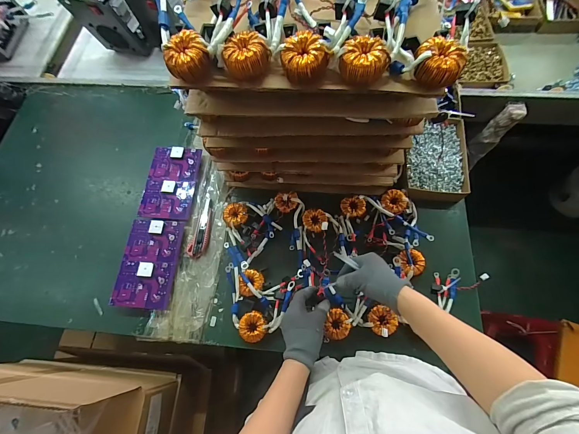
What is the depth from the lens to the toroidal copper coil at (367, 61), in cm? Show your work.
Edge pixels: (364, 35), (364, 87)
Real size across the view ~ 6.9 cm
Size in pixels = 87 - 35 = 52 px
Focal length ~ 280 px
Depth = focal length * real size / size in pixels = 280 * 6.9 / 52 = 37.2 cm
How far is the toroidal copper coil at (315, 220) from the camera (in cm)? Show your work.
Edge pixels: (302, 219), (328, 219)
Real size across the view ~ 6.1 cm
Size in pixels = 328 - 302 = 26 px
Depth = focal length * real size / size in pixels = 280 * 6.1 / 26 = 65.7 cm
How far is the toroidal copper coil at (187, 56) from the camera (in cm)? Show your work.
Edge pixels: (186, 29), (186, 83)
Real size across the view ~ 7.5 cm
Size in pixels = 83 - 29 = 54 px
Depth = focal length * real size / size in pixels = 280 * 7.5 / 54 = 38.9 cm
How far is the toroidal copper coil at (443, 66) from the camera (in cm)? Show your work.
Edge pixels: (415, 53), (467, 53)
Real size across the view ~ 6.9 cm
Size in pixels = 467 - 415 = 52 px
Depth = focal length * real size / size in pixels = 280 * 6.9 / 52 = 37.2 cm
